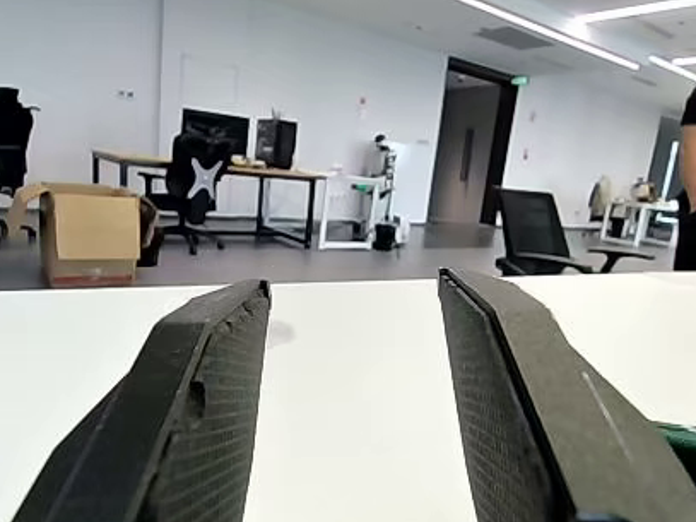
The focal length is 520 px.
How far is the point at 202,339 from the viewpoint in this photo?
69mm

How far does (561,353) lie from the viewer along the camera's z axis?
0.221 feet

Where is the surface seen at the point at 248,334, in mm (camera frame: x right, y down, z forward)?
(-17, 12, 86)

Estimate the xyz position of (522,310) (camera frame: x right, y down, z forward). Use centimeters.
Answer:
(2.4, 0.7, 7.4)

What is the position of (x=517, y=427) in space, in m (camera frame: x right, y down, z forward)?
(0.020, 0.019, 0.061)

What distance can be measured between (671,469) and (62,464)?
2.62 inches

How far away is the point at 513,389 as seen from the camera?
0.208 feet

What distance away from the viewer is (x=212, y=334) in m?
0.07

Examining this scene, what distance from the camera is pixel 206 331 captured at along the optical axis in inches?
2.77

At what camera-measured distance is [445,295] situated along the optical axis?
92mm

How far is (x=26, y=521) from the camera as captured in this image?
0.05 metres

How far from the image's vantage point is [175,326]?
0.235 feet

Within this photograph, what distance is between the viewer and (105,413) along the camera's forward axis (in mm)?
60
